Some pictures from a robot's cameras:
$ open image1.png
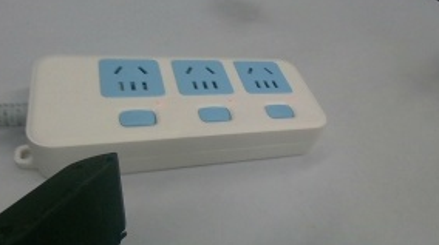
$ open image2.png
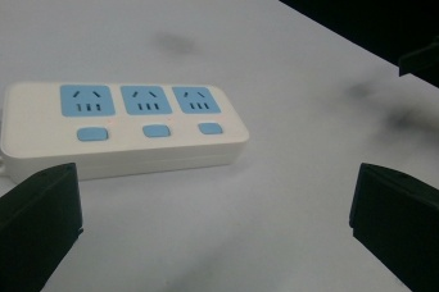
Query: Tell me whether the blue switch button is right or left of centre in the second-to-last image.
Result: left
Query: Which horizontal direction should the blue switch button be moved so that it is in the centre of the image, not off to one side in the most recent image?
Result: right
